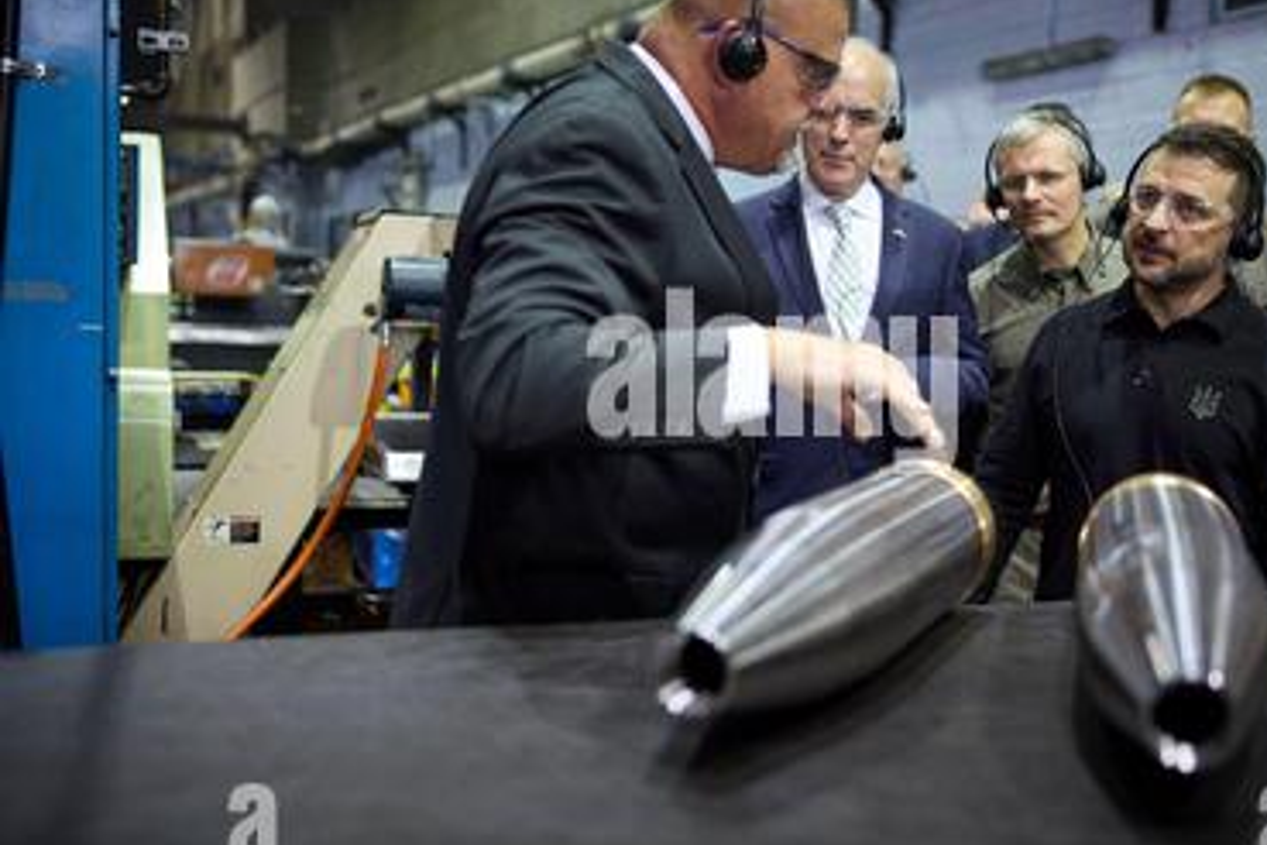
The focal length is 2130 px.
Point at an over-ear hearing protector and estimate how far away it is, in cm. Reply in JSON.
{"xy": [1241, 166], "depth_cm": 291.6}
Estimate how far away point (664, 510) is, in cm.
226.8
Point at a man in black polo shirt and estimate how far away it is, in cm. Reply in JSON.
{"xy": [1176, 379], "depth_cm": 284.4}
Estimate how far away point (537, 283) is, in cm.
206.5
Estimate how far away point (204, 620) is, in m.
3.904
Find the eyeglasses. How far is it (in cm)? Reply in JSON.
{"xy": [808, 60], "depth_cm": 241.2}
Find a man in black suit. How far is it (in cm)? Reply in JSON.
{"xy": [633, 310], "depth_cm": 219.4}
